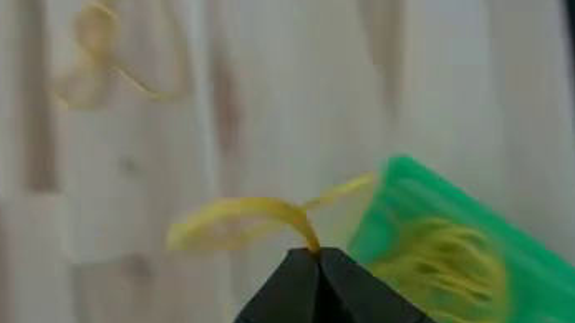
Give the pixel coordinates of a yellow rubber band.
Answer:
(236, 221)

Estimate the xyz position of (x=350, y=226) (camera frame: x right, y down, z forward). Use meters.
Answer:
(0.036, 0.038, 0.313)

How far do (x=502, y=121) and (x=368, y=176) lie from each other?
0.092 metres

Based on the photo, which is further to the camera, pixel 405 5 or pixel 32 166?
pixel 405 5

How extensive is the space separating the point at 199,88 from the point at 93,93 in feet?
0.195

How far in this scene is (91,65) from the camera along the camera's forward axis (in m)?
0.301

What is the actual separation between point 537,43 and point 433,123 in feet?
0.285

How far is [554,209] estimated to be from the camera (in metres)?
0.335

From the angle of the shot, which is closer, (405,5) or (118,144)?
(118,144)

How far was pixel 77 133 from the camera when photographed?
0.296 meters

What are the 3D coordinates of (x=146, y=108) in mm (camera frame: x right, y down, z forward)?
(-80, -30, 303)

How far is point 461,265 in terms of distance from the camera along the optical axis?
29.3 centimetres

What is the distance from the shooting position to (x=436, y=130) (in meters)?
0.328

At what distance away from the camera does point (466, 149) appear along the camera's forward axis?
0.330 meters

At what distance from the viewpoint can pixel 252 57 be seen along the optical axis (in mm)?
315

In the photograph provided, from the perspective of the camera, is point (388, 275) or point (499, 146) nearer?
point (388, 275)

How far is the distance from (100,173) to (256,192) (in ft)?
0.288

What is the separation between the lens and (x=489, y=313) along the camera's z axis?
30.1cm
